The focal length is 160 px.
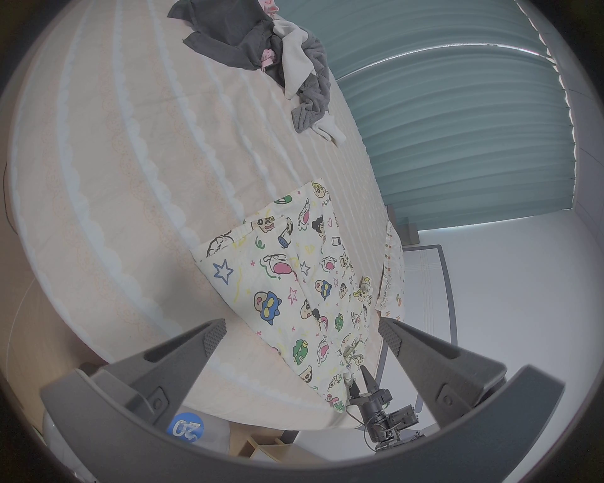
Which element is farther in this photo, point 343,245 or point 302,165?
point 343,245

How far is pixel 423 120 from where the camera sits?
92.1 cm

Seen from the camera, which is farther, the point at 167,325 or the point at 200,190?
the point at 200,190

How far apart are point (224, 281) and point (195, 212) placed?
0.278ft

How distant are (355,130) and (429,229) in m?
1.325

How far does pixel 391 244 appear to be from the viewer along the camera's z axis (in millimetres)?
1018

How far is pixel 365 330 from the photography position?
50.6 cm

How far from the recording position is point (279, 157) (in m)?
0.287

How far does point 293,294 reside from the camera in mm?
266

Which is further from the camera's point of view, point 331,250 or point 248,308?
point 331,250

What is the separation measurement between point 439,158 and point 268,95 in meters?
1.537

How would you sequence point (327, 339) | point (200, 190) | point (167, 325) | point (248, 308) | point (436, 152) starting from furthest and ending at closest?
point (436, 152) > point (327, 339) > point (248, 308) > point (200, 190) > point (167, 325)

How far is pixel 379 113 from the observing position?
41.05 inches

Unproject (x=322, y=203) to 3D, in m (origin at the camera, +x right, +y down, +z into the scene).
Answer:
(0.050, -0.090, 0.377)

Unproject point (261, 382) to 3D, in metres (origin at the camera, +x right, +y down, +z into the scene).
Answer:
(-0.058, 0.209, 0.191)

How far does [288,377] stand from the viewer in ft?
0.761

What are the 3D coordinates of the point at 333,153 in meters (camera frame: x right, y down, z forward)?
(0.111, -0.301, 0.513)

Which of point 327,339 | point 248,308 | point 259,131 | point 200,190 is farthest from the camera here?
point 327,339

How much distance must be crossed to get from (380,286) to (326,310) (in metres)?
0.599

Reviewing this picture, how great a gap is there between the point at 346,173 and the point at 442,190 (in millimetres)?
1346

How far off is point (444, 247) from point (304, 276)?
162.7cm

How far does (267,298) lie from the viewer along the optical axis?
22.4 cm

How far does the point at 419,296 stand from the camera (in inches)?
39.24
